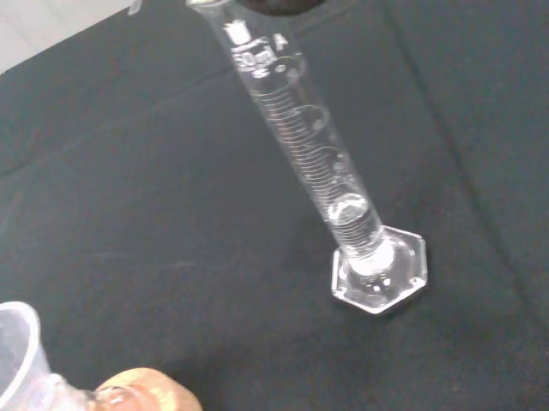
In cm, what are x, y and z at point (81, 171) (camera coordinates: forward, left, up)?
(56.5, 20.9, 3.7)

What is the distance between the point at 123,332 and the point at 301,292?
0.462ft

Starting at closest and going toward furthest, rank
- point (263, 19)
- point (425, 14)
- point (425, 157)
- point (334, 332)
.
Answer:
1. point (263, 19)
2. point (334, 332)
3. point (425, 157)
4. point (425, 14)

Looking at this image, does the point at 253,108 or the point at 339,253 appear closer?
the point at 339,253

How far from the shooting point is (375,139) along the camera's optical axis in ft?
1.296

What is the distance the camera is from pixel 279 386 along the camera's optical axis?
0.301 meters

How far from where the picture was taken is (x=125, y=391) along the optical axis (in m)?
0.296

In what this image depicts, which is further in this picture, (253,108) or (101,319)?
(253,108)

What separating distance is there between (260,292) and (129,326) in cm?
10.7

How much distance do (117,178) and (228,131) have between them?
125 mm

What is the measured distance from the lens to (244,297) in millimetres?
355

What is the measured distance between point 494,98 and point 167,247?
26.9 centimetres

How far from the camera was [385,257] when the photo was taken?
0.983 ft

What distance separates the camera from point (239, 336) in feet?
1.101

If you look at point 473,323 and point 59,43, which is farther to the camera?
point 59,43

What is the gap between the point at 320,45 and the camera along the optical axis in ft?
1.687

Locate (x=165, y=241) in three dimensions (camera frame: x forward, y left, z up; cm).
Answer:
(42.9, 9.1, -2.9)

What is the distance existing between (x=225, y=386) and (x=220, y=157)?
0.218 m

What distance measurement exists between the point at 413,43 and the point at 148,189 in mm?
269

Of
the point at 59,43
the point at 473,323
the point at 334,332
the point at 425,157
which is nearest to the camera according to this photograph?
the point at 473,323

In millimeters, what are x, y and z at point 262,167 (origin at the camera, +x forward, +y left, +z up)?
(435, 11, 33)

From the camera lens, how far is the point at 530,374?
0.248 metres

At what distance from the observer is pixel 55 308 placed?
1.431 ft
